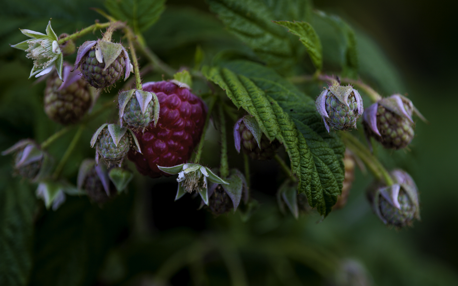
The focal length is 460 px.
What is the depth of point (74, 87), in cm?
11.8
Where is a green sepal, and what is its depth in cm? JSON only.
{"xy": [234, 188], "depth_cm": 10.6}
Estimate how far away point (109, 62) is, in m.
0.095
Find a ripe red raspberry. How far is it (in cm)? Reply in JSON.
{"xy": [169, 129], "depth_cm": 10.5}
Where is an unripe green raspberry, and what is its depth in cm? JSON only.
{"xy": [391, 121], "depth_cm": 10.9}
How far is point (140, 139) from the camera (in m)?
0.106
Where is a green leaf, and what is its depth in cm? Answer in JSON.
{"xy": [287, 126], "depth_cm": 10.0}
